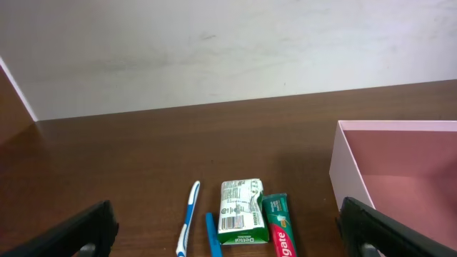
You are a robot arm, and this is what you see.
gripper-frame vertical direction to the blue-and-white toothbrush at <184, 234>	down
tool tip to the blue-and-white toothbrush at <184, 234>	20 centimeters
